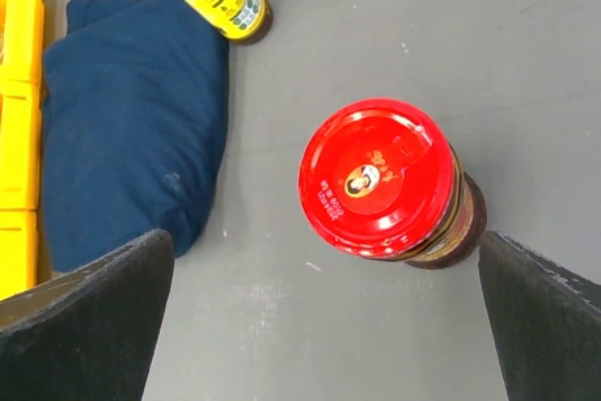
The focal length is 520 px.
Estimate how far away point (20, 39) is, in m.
0.47
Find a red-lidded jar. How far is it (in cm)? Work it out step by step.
Pixel: (388, 194)
Opposite edges: (323, 237), (452, 151)
Apparent size = sqrt((452 - 323)^2 + (237 - 151)^2) = 155 px
Physical size ≈ 6.3 cm
Distance = focal length * physical size / apparent size = 520 * 6.3 / 155 = 21.1 cm
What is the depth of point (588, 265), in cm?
29.2
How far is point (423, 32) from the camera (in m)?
0.36
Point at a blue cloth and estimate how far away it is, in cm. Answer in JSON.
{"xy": [135, 108], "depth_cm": 39.4}
